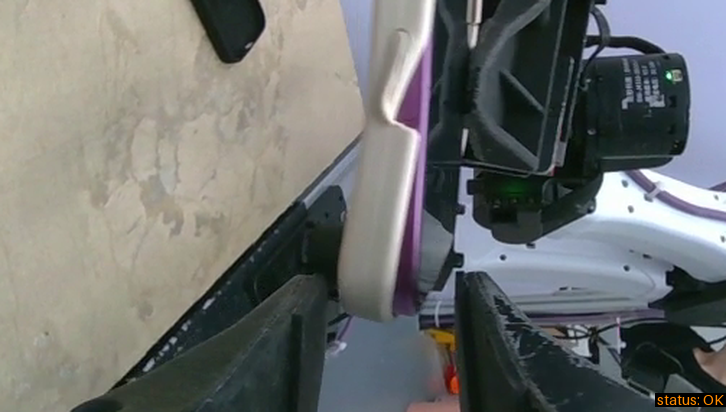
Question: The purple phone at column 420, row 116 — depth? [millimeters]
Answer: 122 mm

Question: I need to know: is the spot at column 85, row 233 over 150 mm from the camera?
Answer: yes

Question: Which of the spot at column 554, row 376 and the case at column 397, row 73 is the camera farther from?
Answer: the case at column 397, row 73

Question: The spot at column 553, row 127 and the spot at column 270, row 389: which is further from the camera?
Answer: the spot at column 553, row 127

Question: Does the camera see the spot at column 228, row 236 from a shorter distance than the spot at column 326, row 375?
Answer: yes

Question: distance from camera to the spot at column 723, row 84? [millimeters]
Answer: 665 mm

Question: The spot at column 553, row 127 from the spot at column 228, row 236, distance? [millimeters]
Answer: 324 mm

